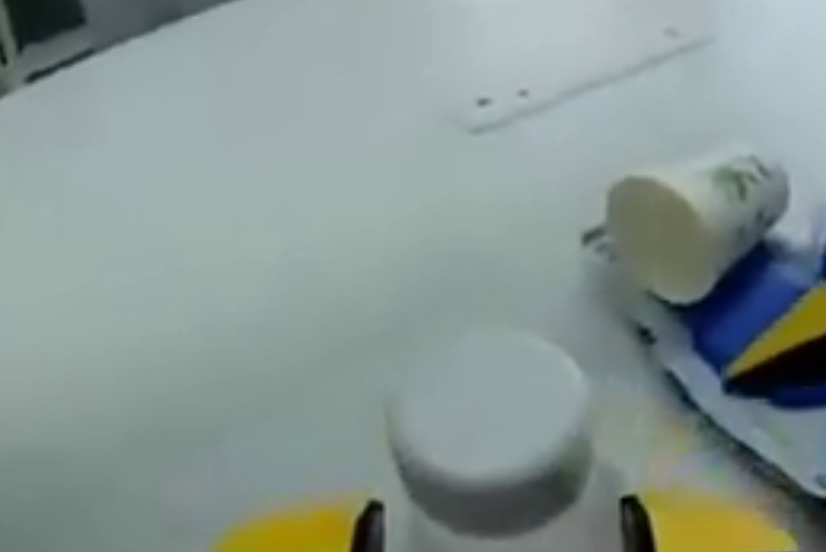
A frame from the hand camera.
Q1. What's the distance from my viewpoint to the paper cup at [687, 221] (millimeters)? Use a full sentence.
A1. In camera coordinates, the paper cup at [687, 221] has a depth of 306 mm.

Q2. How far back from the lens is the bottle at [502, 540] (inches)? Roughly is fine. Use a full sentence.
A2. The distance from the camera to the bottle at [502, 540] is 4 in.

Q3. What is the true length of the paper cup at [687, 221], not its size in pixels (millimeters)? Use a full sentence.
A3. End to end, the paper cup at [687, 221] spans about 89 mm.

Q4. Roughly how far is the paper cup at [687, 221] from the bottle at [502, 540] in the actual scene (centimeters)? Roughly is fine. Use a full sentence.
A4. In the real scene, the paper cup at [687, 221] and the bottle at [502, 540] are separated by 23 cm, point to point.

